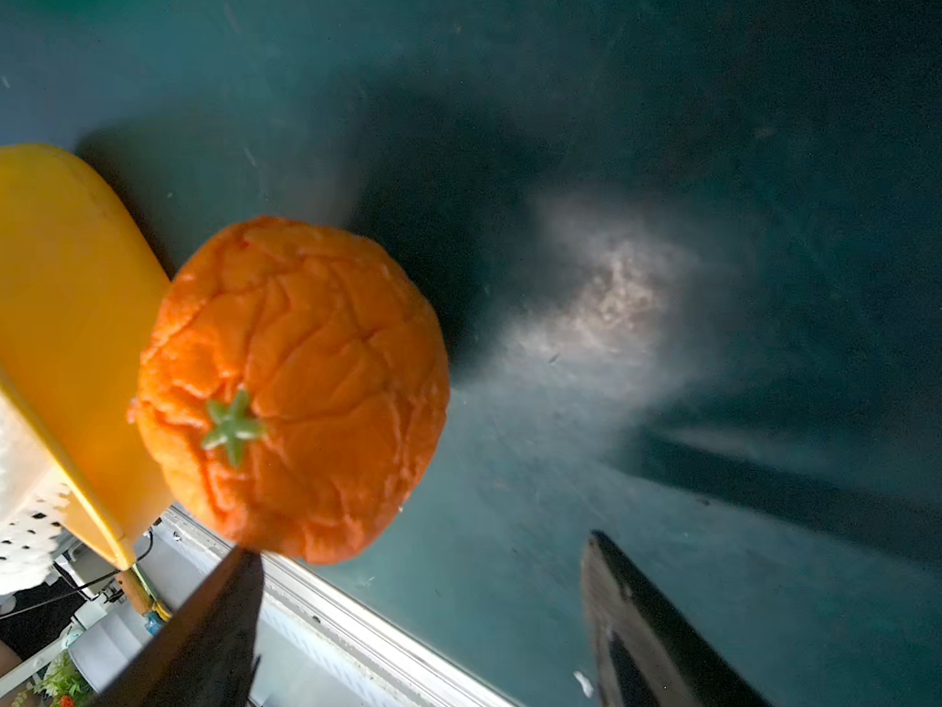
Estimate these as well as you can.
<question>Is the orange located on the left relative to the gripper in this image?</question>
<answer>Yes.</answer>
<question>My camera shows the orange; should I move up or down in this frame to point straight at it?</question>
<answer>Shift up.</answer>
